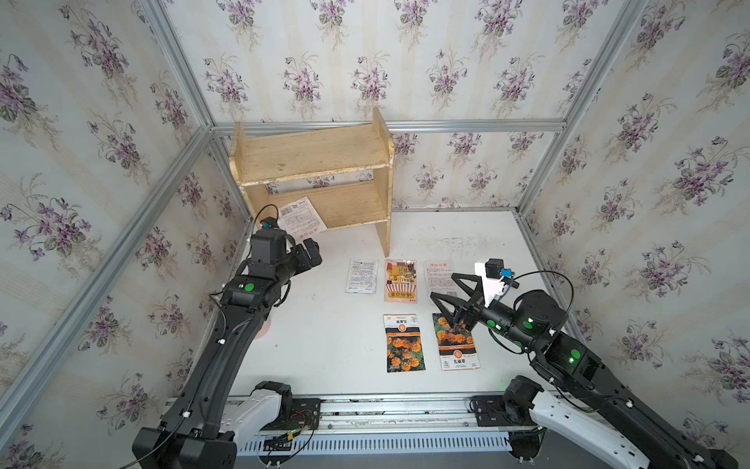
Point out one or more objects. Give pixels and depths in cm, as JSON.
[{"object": "orange marigold seed packet", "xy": [404, 351], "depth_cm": 84.6}, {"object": "white printed seed packet", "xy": [363, 273], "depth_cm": 102.2}]
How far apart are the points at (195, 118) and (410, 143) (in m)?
0.711
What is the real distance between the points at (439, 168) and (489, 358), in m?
0.699
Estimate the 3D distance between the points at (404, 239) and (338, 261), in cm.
27.7
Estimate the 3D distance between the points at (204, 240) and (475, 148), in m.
1.012
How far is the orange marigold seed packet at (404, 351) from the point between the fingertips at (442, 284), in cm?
32.0
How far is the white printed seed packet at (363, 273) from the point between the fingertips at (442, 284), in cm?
43.3
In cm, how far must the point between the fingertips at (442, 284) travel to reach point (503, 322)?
14.3
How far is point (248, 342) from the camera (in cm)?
47.5
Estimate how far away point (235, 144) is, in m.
0.708
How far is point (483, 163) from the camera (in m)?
1.118
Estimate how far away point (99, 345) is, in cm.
59.7
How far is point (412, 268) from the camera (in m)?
1.042
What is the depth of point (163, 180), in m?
0.752
